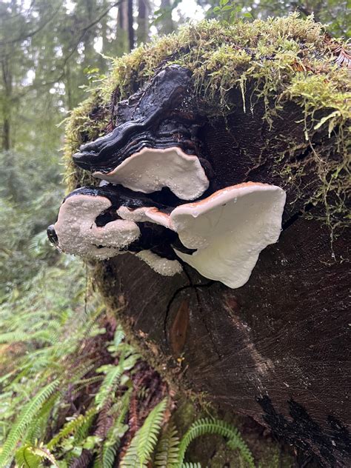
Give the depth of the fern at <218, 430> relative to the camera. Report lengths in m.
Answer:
About 0.824 metres.
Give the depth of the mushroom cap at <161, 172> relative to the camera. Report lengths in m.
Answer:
About 0.546 metres.
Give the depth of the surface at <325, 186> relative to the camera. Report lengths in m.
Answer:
About 0.500 metres.
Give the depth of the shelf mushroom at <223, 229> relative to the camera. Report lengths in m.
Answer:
About 0.538 metres.
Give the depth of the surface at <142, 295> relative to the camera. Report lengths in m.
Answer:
About 0.795 metres.
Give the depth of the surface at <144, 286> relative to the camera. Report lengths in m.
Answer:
About 0.783 metres.
